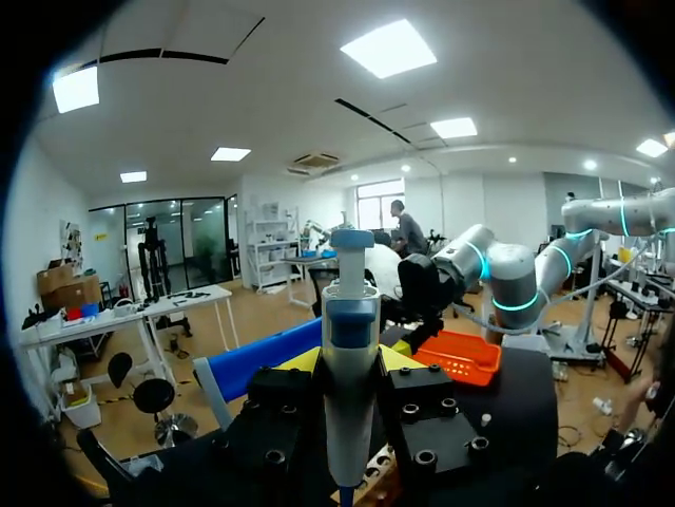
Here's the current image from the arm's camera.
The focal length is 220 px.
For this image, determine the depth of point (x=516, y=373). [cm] 48.8 cm, roughly.
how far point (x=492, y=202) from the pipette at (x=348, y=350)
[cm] 540.8 cm or so.
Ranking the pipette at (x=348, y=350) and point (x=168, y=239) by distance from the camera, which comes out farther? Point (x=168, y=239) is further away.
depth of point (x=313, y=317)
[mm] About 3007 mm from the camera.
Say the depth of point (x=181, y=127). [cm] It's roughly 175.4 cm from the lens.
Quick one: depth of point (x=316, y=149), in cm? Maybe 347.7 cm.
